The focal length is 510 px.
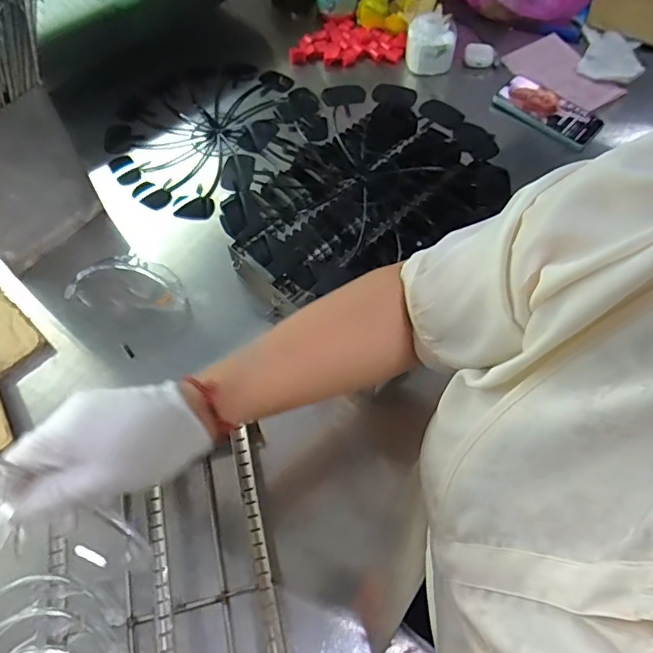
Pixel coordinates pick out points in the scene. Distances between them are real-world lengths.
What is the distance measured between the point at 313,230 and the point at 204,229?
0.190m

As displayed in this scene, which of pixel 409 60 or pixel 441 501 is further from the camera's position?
pixel 409 60

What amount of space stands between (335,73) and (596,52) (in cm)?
45.0

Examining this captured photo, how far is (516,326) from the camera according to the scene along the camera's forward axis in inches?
11.81

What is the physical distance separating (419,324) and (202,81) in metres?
0.647

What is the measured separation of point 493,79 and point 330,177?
0.415m

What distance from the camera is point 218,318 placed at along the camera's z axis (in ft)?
2.192

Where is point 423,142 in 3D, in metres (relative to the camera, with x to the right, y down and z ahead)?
(0.123, -0.234, 0.652)

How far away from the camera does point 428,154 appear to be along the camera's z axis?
24.95 inches

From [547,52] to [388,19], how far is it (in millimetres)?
280

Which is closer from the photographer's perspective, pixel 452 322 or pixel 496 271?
pixel 496 271

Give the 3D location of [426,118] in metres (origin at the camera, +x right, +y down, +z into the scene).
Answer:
(0.129, -0.269, 0.661)

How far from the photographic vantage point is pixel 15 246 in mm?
634

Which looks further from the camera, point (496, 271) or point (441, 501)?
point (441, 501)

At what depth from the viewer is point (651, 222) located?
0.722ft

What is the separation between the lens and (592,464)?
0.250 m

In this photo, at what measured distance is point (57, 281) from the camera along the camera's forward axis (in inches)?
27.09

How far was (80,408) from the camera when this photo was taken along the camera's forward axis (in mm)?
320

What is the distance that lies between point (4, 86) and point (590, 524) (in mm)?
620

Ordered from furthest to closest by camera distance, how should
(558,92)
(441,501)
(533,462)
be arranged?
(558,92) → (441,501) → (533,462)

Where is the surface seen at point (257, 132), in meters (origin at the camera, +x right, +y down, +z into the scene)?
(-0.102, -0.286, 0.757)

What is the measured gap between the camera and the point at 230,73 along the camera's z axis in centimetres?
86.1

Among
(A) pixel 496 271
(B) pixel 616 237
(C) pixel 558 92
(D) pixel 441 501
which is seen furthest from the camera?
(C) pixel 558 92
